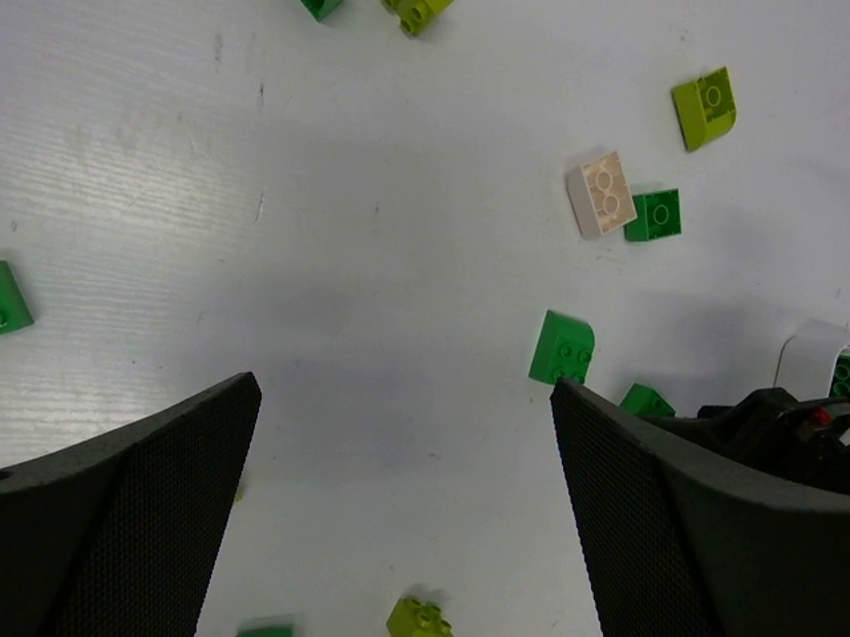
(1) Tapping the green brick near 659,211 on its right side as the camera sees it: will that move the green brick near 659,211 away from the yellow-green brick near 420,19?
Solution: no
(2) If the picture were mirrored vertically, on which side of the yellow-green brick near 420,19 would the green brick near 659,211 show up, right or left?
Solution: right
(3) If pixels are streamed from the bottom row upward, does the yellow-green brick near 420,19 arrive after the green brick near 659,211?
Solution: yes
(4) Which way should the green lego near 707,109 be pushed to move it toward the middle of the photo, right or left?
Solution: left
